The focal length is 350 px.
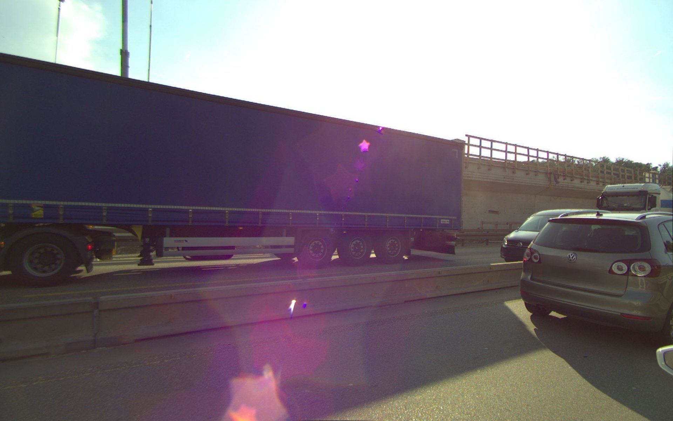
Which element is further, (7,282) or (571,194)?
(571,194)

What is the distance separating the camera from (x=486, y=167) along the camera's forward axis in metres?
23.5

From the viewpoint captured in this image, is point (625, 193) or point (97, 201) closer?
point (97, 201)

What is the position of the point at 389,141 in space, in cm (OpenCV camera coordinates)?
(151, -206, 1042)

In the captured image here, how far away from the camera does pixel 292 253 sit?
11250 mm

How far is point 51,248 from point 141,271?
1601 mm

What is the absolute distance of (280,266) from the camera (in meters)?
9.13

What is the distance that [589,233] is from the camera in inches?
154

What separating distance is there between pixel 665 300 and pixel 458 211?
8.21m

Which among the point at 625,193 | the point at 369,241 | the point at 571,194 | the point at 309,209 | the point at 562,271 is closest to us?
the point at 562,271

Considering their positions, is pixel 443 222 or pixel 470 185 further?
pixel 470 185

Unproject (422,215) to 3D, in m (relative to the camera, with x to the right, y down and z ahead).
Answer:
(2.73, 0.07, 11.22)

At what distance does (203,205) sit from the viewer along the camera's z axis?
25.6 feet

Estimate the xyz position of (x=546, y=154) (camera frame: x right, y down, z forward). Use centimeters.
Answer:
(1606, -435, 2673)

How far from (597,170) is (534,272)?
34330 mm

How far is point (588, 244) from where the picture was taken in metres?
3.93

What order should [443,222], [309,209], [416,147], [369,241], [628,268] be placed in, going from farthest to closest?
[443,222]
[416,147]
[369,241]
[309,209]
[628,268]

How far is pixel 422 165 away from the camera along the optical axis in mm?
11139

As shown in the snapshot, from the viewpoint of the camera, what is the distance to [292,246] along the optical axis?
893cm

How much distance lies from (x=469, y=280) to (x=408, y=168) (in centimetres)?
478

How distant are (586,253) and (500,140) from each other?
22.6 meters

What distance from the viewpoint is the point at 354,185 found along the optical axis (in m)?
9.78

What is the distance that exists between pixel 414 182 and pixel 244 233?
5532 mm
